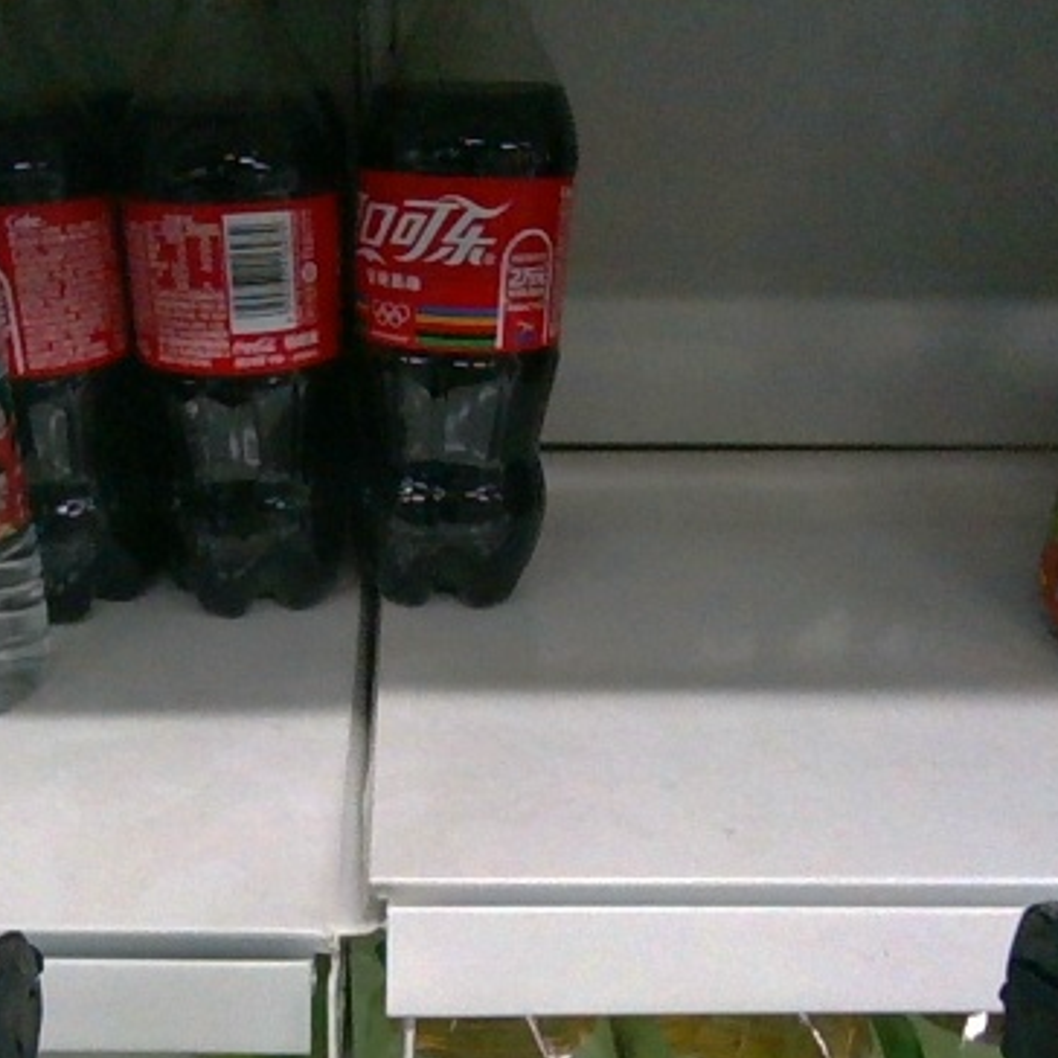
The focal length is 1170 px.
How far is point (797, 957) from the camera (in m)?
0.32
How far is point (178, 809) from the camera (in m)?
0.37
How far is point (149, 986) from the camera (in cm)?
31.9
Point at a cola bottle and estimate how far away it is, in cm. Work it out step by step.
Position in the image: (469, 135)
Edges: (354, 284), (563, 294)
Size in the image = sqrt((563 - 354)^2 + (294 - 284)^2) = 209 px
True size ≈ 7.4 cm
Depth = focal length * true size / size in the image = 1170 * 7.4 / 209 = 41.4 cm
